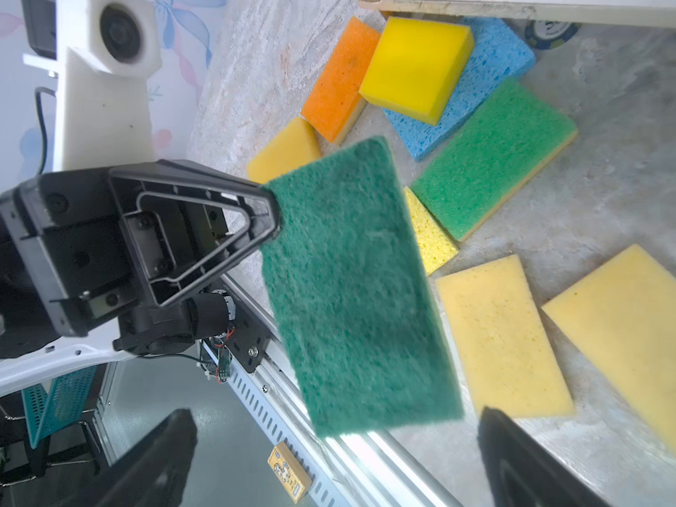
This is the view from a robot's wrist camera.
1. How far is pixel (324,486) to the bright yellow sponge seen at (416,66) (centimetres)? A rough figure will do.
44 cm
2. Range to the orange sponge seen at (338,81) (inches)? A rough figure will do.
14 in
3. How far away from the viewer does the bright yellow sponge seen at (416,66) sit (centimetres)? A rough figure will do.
28 cm
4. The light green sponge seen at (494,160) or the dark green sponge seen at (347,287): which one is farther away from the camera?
the light green sponge
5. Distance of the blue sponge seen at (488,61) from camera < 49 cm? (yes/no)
yes
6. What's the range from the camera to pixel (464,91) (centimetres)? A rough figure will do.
28 cm
